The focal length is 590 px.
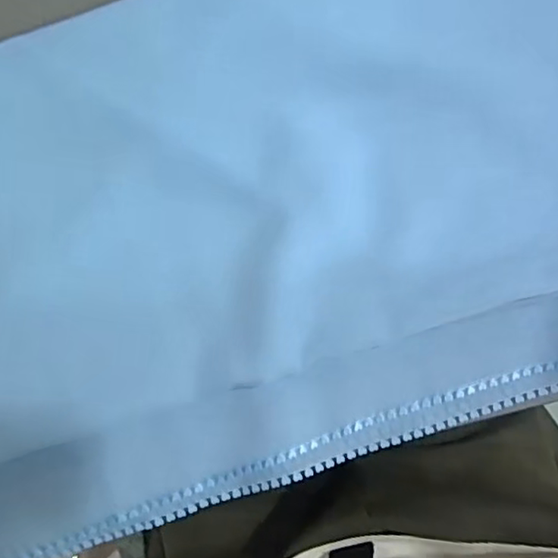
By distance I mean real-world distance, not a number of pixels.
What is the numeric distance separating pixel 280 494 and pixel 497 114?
33.9 cm

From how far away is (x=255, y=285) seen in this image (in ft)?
1.119

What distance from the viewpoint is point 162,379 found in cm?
35.2

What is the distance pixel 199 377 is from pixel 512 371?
0.181 m

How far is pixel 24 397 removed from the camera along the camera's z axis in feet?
1.223

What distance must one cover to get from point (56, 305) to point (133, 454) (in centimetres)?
10.0

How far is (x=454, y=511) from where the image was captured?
0.412 metres

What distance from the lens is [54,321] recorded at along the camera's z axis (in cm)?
37.1

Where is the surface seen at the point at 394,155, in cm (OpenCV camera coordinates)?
(6.8, -7.1, 33.0)

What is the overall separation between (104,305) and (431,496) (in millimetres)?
264

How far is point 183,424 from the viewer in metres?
0.348

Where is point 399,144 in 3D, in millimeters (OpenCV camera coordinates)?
(71, -78, 329)

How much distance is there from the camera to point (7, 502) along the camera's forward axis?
1.205 feet

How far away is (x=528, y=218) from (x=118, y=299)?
0.242 m

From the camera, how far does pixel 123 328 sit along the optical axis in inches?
14.21

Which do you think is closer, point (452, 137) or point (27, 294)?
point (452, 137)

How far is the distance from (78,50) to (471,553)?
416 mm

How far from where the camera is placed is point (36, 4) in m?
0.430

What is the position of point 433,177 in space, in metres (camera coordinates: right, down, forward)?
(0.090, -0.059, 0.327)
